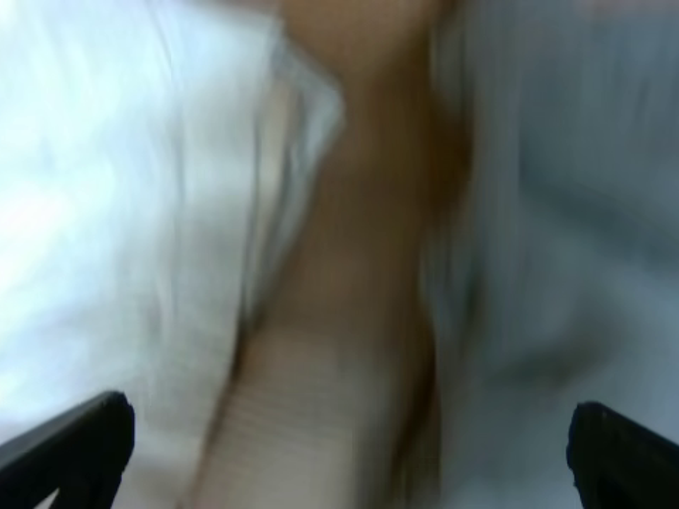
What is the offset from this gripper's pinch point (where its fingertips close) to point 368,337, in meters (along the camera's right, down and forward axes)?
(0.011, 0.004, 0.116)

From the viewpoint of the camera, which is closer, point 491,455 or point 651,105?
point 651,105

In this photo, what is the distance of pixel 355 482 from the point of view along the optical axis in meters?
0.220

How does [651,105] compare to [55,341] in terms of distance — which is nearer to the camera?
[651,105]

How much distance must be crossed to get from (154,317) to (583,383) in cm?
19.2

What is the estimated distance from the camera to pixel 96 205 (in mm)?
188

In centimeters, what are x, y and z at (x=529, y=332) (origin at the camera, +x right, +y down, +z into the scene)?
(8.4, 3.5, 19.9)

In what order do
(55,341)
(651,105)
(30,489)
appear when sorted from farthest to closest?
(55,341)
(651,105)
(30,489)

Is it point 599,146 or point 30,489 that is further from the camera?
point 599,146

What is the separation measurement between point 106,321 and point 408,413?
0.142 metres

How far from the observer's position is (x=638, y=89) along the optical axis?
181 millimetres

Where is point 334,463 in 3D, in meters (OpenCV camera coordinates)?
(-0.002, 0.101, 0.220)

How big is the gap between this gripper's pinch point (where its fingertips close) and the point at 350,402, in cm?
12.6

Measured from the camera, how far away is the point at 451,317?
0.669 ft

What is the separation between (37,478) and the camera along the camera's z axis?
69 millimetres

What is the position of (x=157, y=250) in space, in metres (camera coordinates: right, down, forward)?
(-0.080, -0.002, 0.204)

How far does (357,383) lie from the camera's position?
21.4cm

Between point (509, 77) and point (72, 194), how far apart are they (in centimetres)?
18.5

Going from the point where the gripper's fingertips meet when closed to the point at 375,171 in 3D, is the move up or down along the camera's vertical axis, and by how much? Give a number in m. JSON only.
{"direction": "up", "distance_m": 0.070}

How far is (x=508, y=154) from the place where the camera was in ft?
0.632

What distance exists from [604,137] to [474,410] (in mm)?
130

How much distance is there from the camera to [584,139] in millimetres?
187

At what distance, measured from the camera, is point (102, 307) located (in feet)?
0.669

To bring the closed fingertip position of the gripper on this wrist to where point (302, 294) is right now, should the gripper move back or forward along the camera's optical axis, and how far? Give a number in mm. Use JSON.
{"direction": "forward", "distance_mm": 119}

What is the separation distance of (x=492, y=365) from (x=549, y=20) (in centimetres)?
14.8

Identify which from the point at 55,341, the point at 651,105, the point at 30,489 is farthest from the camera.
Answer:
the point at 55,341

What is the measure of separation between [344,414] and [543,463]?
9.3cm
